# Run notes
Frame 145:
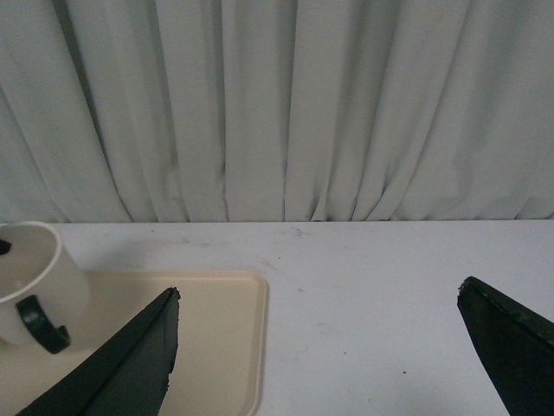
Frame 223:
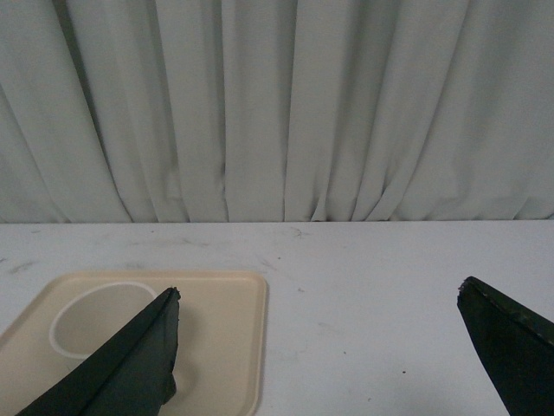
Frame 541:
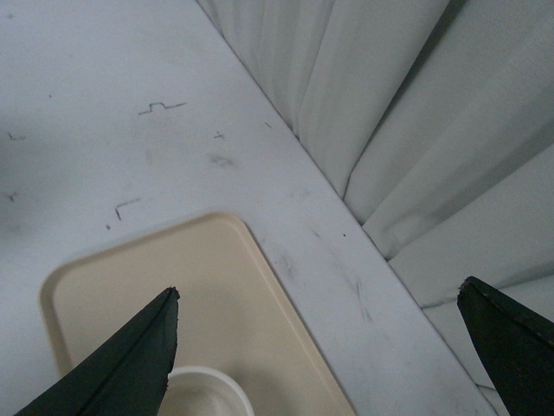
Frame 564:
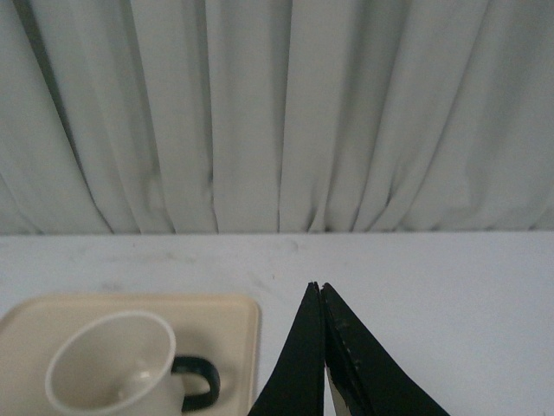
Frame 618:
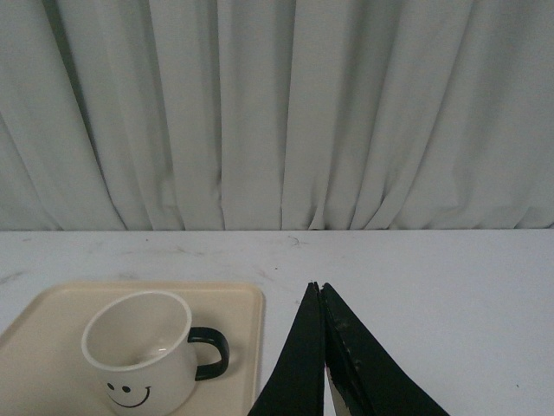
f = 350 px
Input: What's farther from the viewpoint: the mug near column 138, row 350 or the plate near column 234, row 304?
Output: the plate
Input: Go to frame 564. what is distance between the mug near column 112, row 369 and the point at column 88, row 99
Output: 0.328 m or so.
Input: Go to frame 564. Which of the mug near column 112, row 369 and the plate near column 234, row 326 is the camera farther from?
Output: I'd go with the plate.
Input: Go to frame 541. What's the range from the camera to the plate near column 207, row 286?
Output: Around 0.380 m.
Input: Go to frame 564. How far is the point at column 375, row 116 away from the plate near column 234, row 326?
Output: approx 0.330 m
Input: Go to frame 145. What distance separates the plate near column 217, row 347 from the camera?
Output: The depth is 0.396 m.
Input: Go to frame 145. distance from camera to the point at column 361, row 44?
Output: The point at column 361, row 44 sits about 0.474 m away.
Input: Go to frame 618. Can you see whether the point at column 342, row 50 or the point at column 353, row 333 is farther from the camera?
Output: I think the point at column 342, row 50.
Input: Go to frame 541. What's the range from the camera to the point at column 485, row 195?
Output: Close to 0.278 m.
